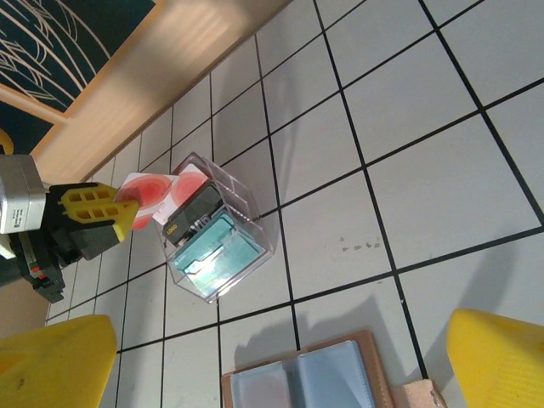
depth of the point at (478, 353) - 7.8 cm
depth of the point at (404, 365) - 23.4 cm
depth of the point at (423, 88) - 29.1 cm
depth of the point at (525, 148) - 22.8 cm
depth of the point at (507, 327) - 7.6 cm
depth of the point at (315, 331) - 28.6 cm
